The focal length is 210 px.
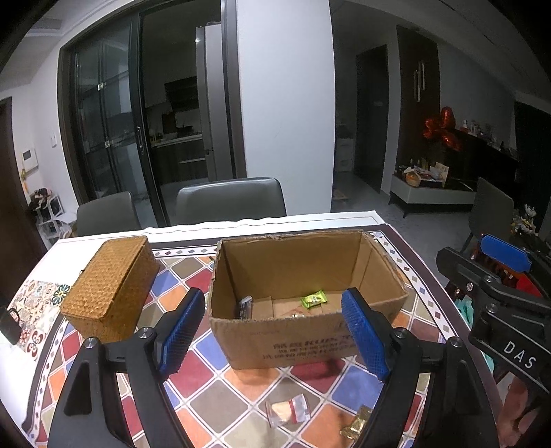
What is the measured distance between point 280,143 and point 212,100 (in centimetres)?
58.1

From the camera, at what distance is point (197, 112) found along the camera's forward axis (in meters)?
2.92

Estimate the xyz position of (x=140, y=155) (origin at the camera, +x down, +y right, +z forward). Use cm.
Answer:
(-57.7, -97.4, 125.9)

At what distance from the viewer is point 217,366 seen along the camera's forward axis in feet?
0.93

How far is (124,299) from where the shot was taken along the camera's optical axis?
317 millimetres

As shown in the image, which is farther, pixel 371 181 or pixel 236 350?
pixel 371 181

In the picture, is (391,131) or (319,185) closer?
(319,185)

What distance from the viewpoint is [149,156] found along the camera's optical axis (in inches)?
51.14

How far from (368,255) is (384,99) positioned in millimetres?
2795

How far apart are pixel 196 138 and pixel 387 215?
2.86 meters

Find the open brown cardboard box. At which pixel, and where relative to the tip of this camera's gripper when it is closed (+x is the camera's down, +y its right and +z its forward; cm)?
(287, 264), offset (1.5, 2.4, 21.3)

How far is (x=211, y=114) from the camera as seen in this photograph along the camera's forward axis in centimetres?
127.2

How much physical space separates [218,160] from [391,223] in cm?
176.1

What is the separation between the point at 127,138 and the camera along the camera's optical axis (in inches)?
47.13

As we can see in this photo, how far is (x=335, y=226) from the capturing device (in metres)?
0.62

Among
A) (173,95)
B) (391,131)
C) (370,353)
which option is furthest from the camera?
(173,95)

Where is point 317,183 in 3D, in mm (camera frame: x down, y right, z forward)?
(-350, 309, 1424)

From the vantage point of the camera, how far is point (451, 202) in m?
1.95
